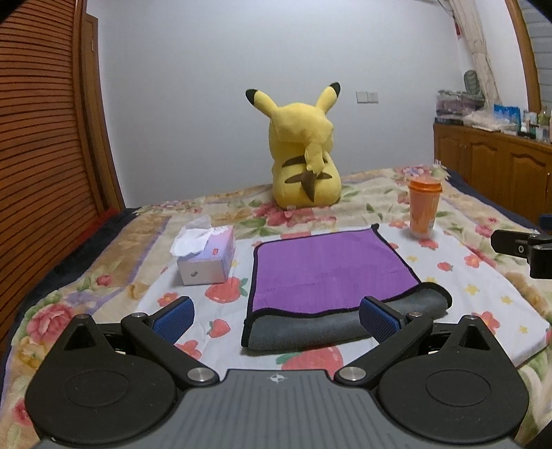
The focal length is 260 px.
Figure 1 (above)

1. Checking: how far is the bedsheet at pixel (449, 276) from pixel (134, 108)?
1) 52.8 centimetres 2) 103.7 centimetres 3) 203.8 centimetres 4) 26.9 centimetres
3)
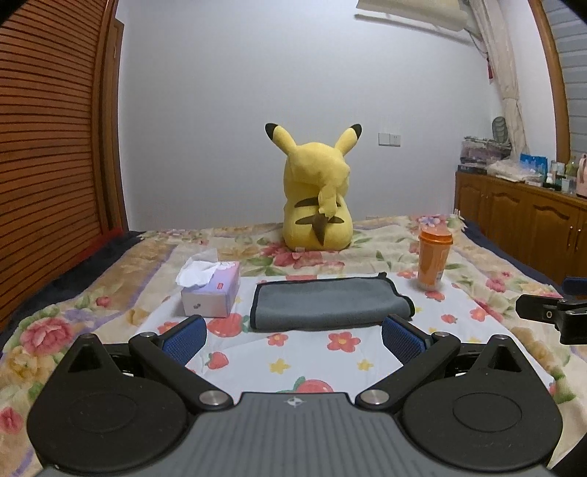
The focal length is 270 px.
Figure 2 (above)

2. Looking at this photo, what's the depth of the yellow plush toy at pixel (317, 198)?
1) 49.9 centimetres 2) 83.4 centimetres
2)
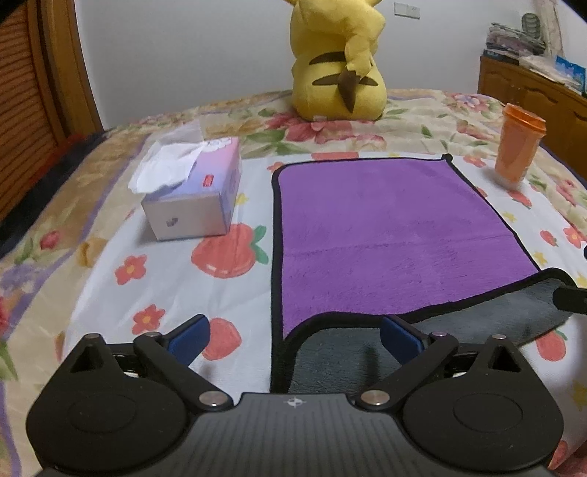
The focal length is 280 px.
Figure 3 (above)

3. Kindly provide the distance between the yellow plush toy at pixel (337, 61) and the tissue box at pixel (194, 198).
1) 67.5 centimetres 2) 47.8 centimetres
2)
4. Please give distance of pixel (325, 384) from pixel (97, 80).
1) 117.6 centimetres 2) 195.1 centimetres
2)
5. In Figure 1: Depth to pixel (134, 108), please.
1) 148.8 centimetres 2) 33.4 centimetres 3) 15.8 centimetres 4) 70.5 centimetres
1)
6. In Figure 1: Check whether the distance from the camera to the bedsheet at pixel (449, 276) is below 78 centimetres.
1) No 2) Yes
2)
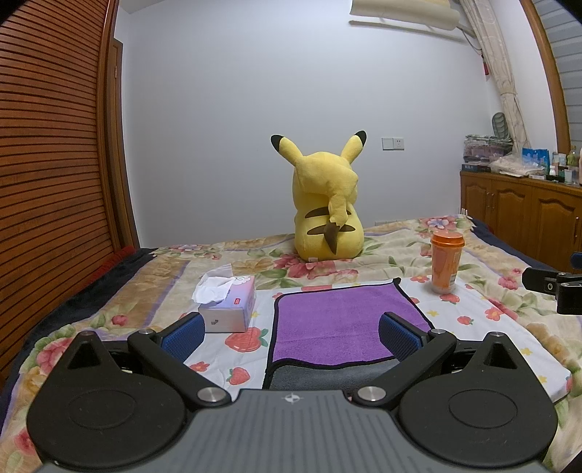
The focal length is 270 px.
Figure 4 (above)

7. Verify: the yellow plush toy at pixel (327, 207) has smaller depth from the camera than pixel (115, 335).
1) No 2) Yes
1)
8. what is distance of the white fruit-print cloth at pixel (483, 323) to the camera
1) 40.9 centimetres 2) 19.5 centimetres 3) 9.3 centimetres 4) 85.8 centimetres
1)
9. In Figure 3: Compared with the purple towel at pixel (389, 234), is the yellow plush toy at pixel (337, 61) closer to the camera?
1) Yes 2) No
2)
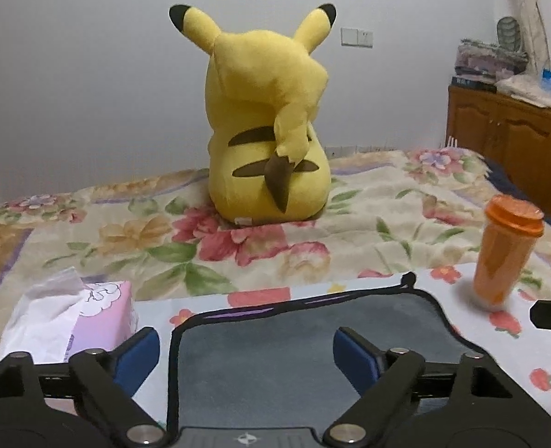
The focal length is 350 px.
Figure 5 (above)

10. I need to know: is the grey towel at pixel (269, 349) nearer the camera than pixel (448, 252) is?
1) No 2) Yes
2)
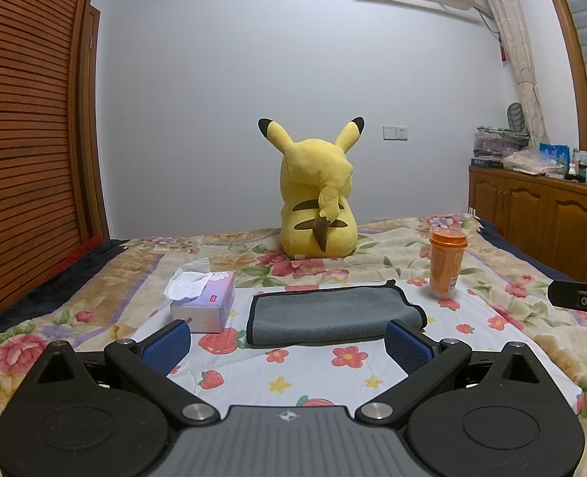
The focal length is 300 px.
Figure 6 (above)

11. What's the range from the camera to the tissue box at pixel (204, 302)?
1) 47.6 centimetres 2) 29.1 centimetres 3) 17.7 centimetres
1)
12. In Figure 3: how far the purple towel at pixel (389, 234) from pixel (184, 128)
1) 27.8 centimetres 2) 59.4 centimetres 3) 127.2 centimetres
1)
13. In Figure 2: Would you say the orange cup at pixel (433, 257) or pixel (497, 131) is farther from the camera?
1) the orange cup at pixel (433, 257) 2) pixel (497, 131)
2)
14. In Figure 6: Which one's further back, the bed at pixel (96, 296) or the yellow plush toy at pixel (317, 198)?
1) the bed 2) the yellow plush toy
2)
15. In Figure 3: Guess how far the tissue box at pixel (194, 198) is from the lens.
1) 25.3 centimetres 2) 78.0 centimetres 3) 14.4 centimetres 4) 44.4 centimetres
1)
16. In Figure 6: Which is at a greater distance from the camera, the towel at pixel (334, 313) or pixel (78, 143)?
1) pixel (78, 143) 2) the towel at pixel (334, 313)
1)
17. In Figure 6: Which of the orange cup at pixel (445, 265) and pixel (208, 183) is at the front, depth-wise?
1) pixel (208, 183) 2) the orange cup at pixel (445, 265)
2)
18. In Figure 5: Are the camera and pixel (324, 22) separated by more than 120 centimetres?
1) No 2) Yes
1)
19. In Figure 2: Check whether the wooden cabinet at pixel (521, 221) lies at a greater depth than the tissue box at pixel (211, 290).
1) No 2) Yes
2)
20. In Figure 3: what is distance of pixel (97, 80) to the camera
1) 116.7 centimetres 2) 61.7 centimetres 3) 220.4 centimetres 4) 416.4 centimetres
1)
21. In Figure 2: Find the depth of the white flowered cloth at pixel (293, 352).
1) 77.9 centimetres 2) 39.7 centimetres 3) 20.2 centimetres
2)
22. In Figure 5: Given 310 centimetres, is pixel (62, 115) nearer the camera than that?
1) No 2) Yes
2)
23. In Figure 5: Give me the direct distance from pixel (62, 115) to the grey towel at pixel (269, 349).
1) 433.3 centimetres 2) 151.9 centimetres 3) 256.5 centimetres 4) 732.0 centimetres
2)
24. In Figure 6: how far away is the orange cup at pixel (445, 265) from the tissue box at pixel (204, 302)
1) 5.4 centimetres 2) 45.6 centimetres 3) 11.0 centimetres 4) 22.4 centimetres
2)
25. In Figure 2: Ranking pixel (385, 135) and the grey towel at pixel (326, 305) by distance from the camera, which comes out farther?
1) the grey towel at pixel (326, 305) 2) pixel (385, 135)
2)
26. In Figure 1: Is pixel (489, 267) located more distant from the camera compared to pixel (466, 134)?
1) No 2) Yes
1)
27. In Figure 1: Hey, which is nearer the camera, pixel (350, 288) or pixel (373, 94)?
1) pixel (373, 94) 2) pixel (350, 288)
2)
